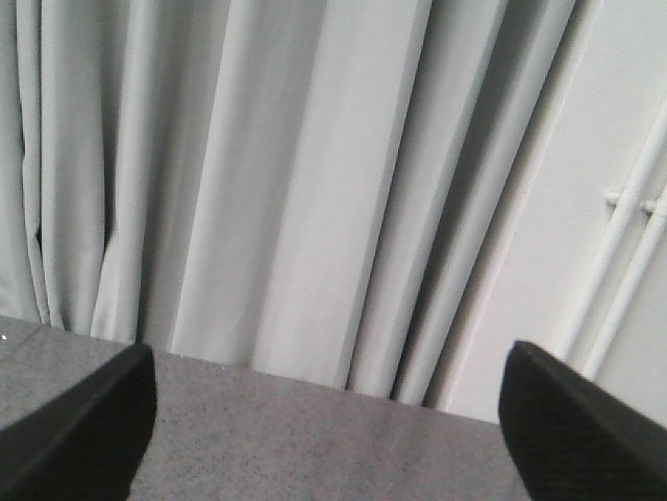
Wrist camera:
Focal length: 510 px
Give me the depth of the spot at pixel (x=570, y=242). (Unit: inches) Estimated at 25.9 inches.
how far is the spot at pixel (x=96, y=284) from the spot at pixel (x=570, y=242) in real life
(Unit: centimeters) 62.2 centimeters or so.
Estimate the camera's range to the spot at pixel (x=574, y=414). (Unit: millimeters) The spot at pixel (x=574, y=414) sits about 88 millimeters away.
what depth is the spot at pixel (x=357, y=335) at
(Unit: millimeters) Close to 714 millimeters.
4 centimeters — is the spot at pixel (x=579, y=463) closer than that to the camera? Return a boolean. False
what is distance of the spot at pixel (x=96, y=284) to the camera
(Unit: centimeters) The camera is 68.1 centimeters from the spot at pixel (x=96, y=284).
